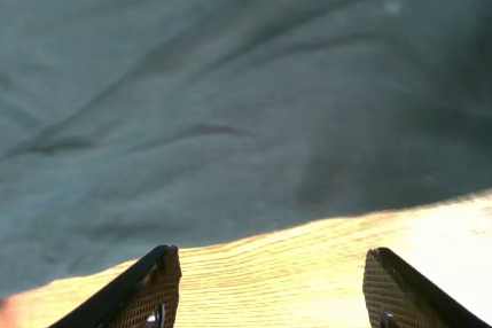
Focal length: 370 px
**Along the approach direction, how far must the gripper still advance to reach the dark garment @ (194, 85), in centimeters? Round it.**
9

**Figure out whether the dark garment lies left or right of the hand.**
left

